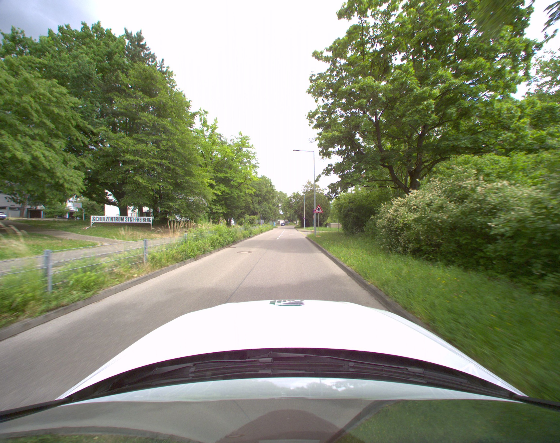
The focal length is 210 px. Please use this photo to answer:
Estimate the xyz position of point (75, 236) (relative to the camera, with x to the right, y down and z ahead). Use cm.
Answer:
(-1299, 101, 1309)

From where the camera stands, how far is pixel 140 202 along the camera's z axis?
650 inches

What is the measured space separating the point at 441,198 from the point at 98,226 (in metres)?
21.8

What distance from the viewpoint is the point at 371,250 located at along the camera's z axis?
354 inches

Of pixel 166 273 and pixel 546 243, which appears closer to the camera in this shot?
pixel 546 243

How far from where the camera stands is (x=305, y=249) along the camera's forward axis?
38.9 feet

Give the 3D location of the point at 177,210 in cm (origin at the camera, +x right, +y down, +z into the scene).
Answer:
(-1052, -95, 2060)

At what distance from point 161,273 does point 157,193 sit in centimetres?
1743

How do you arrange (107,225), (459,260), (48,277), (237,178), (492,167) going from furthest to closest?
1. (237,178)
2. (107,225)
3. (492,167)
4. (459,260)
5. (48,277)

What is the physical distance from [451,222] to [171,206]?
21.6 m

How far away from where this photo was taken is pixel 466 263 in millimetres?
5619

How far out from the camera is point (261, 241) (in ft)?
53.0

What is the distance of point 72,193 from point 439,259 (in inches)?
720

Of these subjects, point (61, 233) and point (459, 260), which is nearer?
point (459, 260)

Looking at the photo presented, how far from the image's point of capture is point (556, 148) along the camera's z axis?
373 centimetres

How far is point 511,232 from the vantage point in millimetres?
4231

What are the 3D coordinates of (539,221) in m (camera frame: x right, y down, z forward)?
(4.88, 0.02, 4.00)

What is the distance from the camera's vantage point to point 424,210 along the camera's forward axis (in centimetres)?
684

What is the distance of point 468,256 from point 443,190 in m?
2.69

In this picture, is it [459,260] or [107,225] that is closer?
[459,260]

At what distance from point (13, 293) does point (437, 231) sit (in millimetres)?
9157

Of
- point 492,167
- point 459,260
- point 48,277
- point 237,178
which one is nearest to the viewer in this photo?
point 48,277

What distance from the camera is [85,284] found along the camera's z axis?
13.8 ft
